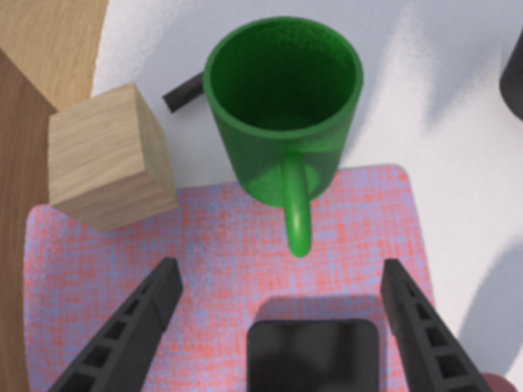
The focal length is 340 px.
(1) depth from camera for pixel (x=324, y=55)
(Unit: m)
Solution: 0.152 m
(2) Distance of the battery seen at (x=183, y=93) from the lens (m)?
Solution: 0.219 m
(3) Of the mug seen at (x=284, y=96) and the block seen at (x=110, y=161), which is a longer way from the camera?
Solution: the mug
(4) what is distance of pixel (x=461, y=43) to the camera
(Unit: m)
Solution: 0.237 m
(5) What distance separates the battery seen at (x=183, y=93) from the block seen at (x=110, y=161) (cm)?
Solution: 8.5 cm
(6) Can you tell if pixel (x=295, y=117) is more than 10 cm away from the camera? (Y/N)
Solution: Y
